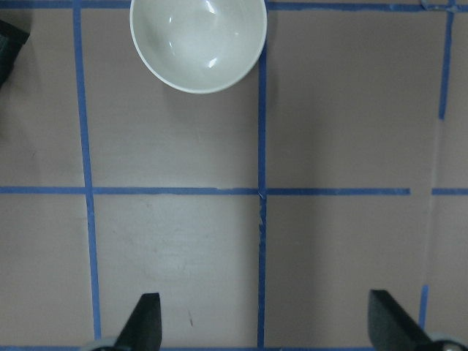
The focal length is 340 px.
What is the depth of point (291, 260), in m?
0.490
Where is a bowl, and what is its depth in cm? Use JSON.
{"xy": [200, 45], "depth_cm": 44.1}
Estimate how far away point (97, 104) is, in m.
0.451
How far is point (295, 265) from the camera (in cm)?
49.1
